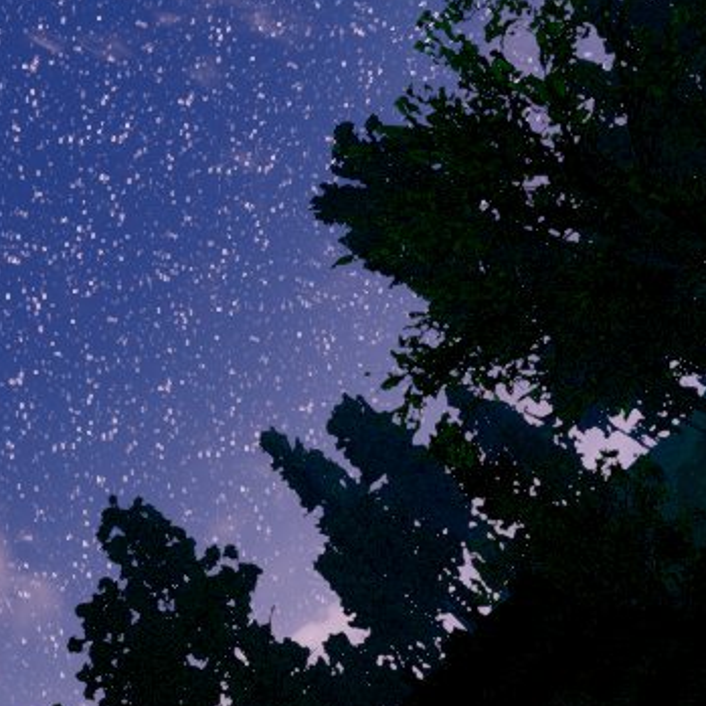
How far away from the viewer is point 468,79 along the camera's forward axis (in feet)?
46.9

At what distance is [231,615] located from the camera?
2733 inches

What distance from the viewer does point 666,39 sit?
11619mm

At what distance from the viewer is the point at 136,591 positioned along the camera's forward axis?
74624mm

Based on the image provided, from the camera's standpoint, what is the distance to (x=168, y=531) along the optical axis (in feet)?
263

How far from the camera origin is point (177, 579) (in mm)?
81949

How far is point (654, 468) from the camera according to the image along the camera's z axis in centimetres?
3141

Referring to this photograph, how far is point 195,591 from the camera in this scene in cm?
7098
